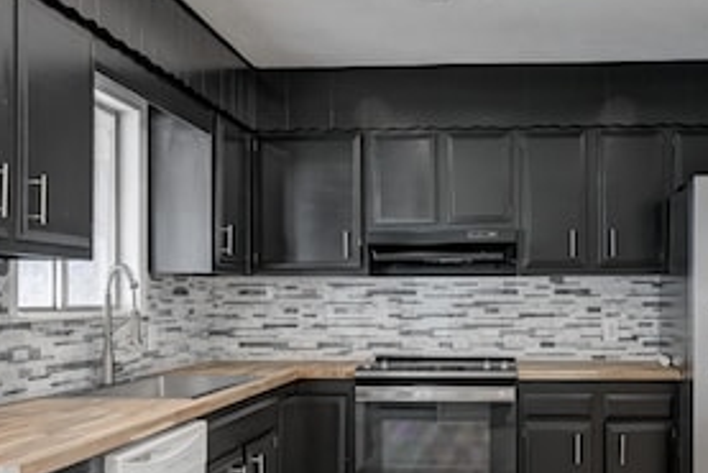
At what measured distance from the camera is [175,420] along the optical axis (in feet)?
8.66

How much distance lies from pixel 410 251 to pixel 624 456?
1.58 metres

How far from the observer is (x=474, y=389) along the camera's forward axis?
3.97 m

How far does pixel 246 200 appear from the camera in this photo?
15.0 ft

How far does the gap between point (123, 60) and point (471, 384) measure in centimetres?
212

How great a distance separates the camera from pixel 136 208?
403 cm

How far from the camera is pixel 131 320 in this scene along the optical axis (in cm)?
382

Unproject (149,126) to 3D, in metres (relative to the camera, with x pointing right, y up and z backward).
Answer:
(-0.94, 0.51, -4.13)

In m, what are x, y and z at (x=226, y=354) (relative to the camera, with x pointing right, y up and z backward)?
(-0.73, -0.70, -4.92)

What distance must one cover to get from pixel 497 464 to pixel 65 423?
2.22 meters

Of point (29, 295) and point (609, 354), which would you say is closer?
point (29, 295)

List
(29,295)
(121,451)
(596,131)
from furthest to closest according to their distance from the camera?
(596,131), (29,295), (121,451)

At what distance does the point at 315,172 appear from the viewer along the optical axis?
4646 mm

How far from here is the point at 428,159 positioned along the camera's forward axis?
449 centimetres

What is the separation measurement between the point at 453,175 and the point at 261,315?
1.42 meters

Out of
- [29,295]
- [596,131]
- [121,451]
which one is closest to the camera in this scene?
[121,451]

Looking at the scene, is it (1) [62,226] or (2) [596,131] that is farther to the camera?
(2) [596,131]

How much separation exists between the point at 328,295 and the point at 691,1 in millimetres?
2544

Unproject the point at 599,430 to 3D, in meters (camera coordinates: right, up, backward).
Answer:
(1.22, -0.97, -3.89)

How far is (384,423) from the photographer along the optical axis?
4.04 metres

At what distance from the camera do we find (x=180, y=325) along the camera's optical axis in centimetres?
445

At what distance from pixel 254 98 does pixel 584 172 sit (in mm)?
1807

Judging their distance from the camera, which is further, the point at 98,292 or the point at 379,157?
the point at 379,157
